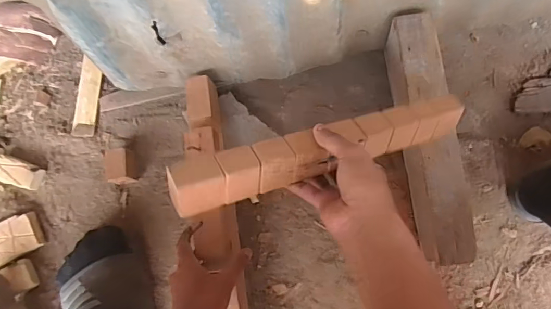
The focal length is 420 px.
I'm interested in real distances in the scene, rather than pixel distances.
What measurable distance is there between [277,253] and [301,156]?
295 millimetres

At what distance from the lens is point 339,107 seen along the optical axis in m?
0.685

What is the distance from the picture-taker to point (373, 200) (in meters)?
0.326

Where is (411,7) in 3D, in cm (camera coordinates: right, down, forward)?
(20.6, -22.2, 60.1)

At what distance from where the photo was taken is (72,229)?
682mm

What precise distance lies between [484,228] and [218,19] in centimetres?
49.0

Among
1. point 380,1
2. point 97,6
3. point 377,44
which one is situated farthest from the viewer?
point 377,44

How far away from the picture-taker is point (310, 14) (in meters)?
0.557

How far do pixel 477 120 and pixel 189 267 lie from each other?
50.0 centimetres

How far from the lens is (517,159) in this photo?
621 mm

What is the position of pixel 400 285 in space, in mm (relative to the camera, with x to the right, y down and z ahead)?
(93, 96, 297)

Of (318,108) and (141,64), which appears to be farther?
(318,108)

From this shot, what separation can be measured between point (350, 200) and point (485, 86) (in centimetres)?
47.7

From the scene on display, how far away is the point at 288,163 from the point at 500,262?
41.9 centimetres

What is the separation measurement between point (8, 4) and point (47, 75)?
12.8 cm

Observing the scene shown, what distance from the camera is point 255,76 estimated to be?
2.175ft

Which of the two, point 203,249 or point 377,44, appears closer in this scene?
point 203,249

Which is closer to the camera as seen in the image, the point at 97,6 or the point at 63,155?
the point at 97,6

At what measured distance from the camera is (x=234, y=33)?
55.4 cm

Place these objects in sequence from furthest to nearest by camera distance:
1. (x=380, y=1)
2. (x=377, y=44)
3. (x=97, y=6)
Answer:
(x=377, y=44)
(x=380, y=1)
(x=97, y=6)

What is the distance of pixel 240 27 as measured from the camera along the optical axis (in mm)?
554

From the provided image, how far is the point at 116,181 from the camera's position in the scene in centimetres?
65.3

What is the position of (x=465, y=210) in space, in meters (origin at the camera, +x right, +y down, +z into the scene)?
(0.249, 0.074, 0.514)
